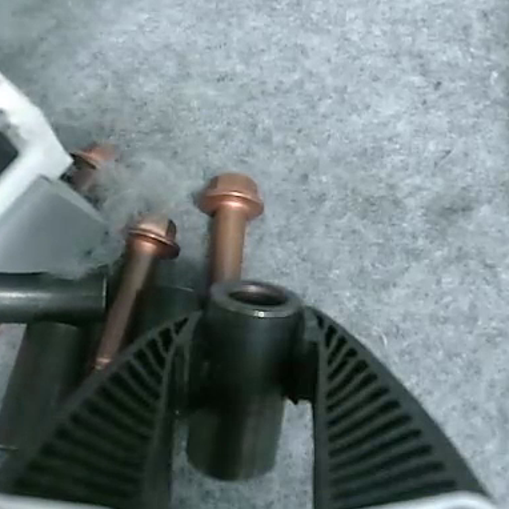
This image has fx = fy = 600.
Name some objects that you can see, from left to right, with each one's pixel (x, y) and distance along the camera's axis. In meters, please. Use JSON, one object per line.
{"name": "copper flange bolt", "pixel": [151, 240], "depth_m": 0.173}
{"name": "copper flange bolt", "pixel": [232, 200], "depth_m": 0.177}

